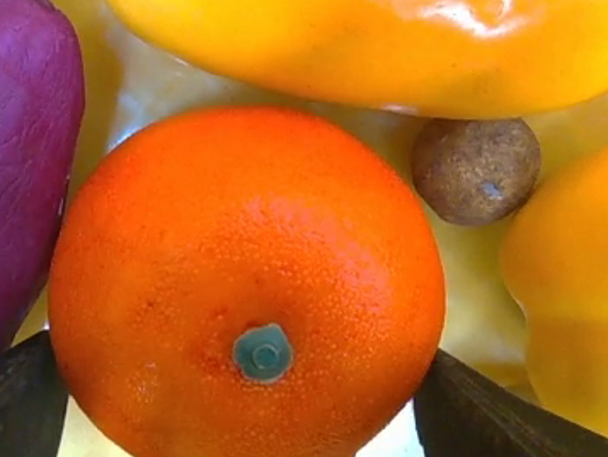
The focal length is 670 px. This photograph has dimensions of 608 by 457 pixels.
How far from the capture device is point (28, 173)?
0.381 ft

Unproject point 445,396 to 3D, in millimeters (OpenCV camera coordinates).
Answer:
(26, 32, 126)

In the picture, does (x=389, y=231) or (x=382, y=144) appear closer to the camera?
(x=389, y=231)

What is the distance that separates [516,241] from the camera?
146 millimetres

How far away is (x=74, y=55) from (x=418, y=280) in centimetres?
7.4

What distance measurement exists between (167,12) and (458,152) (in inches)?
2.57

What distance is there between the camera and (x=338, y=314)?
11.1cm

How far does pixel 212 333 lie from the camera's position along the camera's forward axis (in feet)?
0.35

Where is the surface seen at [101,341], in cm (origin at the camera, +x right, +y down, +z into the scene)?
(-3.5, 1.9, 11.1)

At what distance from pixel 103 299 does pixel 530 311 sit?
0.291ft

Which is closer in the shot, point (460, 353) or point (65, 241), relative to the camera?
point (65, 241)

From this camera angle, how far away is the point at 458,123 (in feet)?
0.47

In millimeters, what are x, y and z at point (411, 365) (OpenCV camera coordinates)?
(19, 25, 122)

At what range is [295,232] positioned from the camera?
109mm

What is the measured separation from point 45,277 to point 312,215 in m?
0.06

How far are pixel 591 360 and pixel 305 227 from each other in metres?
0.06

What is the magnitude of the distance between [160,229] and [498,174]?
73mm

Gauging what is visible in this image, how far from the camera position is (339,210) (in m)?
0.11

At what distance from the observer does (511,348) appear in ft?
0.58

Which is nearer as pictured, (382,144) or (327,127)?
(327,127)

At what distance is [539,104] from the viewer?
0.13 m
